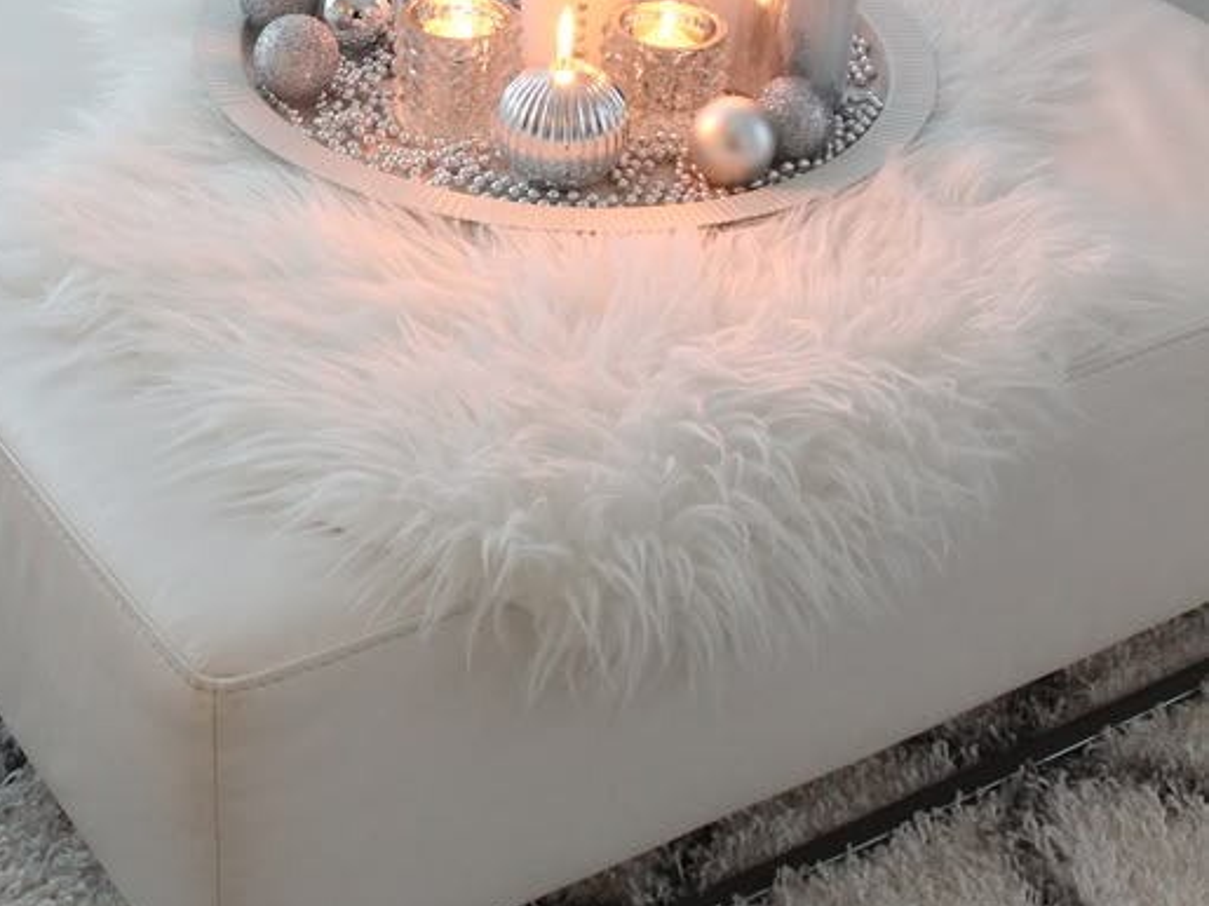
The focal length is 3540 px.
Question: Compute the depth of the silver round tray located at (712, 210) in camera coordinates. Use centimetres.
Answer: 199.8

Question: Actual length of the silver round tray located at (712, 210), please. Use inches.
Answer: 16.0

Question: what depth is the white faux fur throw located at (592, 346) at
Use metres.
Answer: 1.850

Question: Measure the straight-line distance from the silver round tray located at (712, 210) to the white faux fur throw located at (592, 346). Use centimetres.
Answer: 18.1

